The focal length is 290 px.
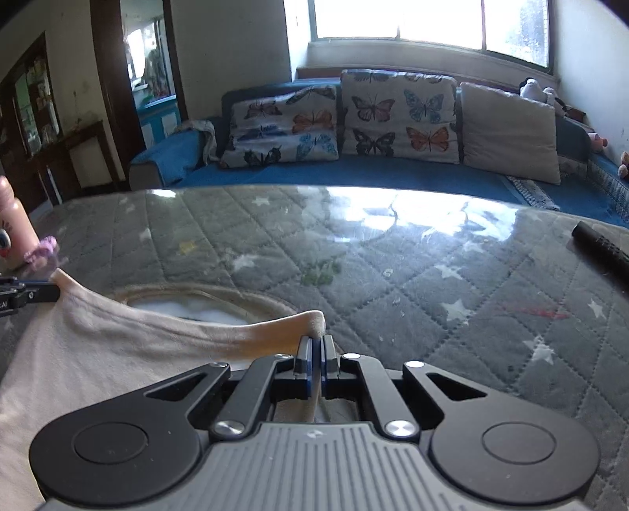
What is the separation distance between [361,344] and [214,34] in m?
2.048

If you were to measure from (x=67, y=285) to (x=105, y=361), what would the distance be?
0.115 meters

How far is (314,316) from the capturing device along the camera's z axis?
0.163 meters

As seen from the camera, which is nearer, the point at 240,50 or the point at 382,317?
the point at 382,317

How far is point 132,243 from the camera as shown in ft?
0.984

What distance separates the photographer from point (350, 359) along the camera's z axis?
97 millimetres

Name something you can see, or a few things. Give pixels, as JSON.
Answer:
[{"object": "black remote", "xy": [602, 248]}]

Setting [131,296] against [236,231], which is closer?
[131,296]

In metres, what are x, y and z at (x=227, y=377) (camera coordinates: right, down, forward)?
(-0.027, 0.033, 0.085)

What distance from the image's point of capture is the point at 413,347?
0.176 metres

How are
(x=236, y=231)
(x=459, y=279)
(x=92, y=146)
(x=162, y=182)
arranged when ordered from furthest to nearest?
(x=92, y=146) > (x=162, y=182) > (x=236, y=231) > (x=459, y=279)

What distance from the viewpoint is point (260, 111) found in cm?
141.3

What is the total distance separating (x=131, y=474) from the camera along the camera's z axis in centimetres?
3.5

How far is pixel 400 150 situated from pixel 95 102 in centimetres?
250.5

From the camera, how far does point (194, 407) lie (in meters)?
0.061

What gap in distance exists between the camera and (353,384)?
90mm

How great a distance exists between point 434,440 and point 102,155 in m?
2.965

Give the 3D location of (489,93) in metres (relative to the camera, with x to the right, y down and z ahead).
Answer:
(0.907, -0.929, 1.103)
